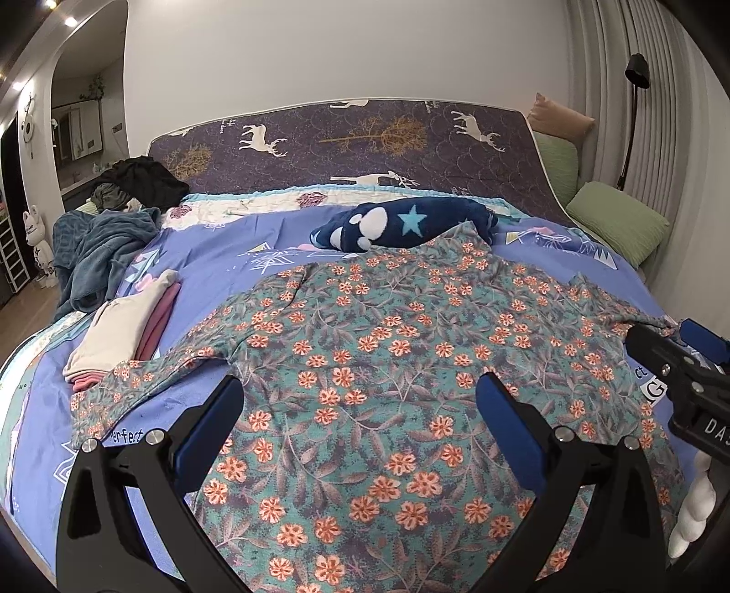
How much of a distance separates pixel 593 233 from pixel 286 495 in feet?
4.372

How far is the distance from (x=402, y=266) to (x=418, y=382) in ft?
0.663

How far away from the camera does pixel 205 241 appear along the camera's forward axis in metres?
0.659

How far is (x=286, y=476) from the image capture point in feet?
0.521

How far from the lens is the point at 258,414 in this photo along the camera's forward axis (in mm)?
197

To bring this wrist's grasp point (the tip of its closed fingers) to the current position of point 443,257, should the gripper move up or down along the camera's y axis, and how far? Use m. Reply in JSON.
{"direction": "up", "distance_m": 0.097}

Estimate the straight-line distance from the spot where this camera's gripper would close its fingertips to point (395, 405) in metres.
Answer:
0.090

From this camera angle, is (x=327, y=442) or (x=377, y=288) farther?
(x=377, y=288)

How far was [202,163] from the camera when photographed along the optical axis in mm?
999

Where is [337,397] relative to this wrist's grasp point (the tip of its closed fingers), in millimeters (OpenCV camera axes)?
(-19, 46, 86)

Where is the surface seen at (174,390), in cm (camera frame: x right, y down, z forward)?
(-18.9, 9.4, 22.8)

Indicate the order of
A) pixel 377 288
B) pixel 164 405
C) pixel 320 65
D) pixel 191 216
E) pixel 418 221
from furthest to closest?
pixel 320 65 → pixel 191 216 → pixel 418 221 → pixel 377 288 → pixel 164 405

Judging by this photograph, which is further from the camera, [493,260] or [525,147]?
[525,147]

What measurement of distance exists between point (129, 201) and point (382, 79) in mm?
1214

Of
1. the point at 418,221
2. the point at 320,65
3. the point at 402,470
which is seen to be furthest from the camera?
the point at 320,65

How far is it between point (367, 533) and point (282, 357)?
0.565 ft

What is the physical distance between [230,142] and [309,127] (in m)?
0.362

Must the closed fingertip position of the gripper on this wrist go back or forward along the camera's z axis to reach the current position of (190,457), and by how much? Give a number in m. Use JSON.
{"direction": "back", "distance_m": 0.068}

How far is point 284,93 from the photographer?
1.035 m

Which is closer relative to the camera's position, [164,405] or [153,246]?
[164,405]

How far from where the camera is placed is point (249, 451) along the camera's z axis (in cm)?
17.3

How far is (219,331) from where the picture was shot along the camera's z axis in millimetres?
301

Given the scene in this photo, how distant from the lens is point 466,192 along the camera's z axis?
3.059 feet

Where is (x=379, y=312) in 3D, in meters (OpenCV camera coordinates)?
(0.019, 0.016, 0.305)

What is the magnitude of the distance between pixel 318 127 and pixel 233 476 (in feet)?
3.974

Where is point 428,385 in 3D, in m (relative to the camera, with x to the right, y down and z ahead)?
(0.056, 0.074, 0.225)

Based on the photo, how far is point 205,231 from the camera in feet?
2.351
